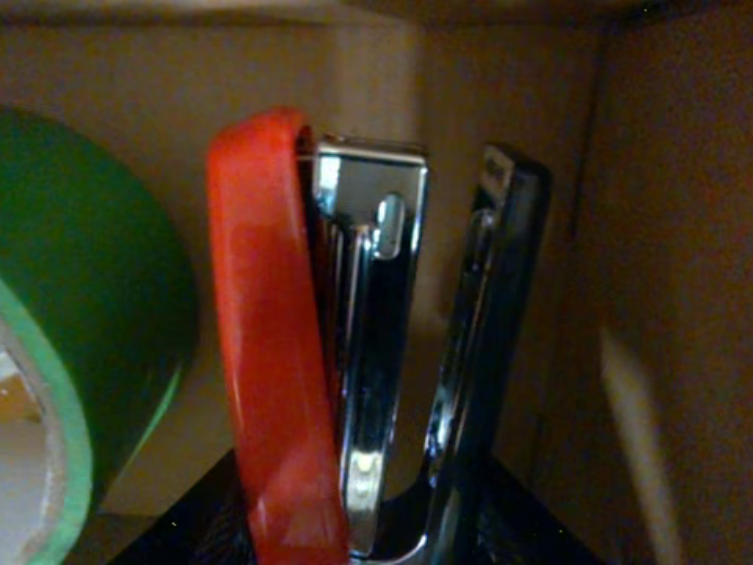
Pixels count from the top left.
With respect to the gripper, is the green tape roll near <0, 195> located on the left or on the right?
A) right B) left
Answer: B
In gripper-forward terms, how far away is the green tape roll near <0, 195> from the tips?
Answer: 0.5 cm.
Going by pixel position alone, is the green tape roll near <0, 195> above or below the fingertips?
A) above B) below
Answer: A
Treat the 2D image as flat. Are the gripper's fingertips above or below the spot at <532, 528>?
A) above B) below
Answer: A
